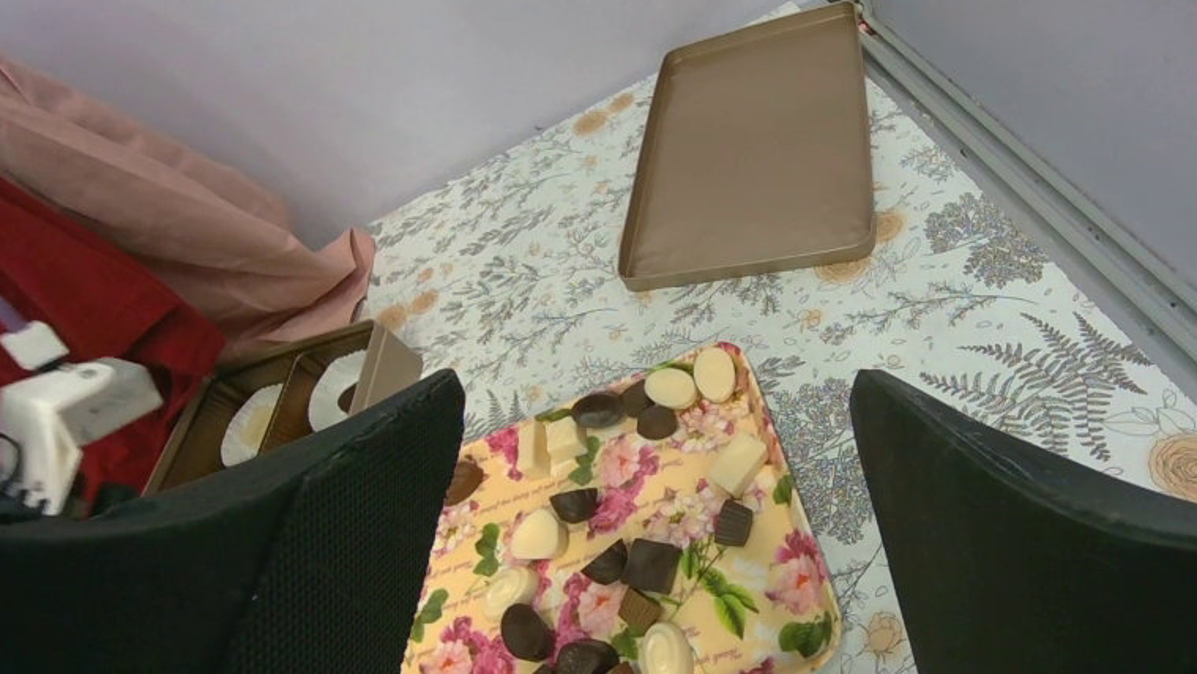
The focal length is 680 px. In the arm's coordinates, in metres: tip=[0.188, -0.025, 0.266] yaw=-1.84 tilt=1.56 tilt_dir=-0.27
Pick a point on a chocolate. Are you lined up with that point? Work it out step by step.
Chocolate: at (653, 556)
Where the gripper would land if it went straight down: (855, 652)
Error right in the picture ≈ -0.101 m
Error up in the picture ≈ 0.054 m
Picture right, in the arm's axes = (cos(yaw), sin(yaw)) = (cos(-1.84), sin(-1.84)) = (-0.266, -0.964)
Picture up, in the arm's axes = (-sin(yaw), cos(yaw)) = (0.964, -0.266)
Move = error right × picture right + error up × picture up = -0.101 × (-0.266, -0.964) + 0.054 × (0.964, -0.266) = (0.079, 0.083) m
New position = tip + move = (0.188, -0.025) + (0.079, 0.083) = (0.267, 0.058) m
Length of the move = √(0.079² + 0.083²) = 0.115 m
Lined up (within 0.02 m)? 0.115 ≥ 0.02, so no
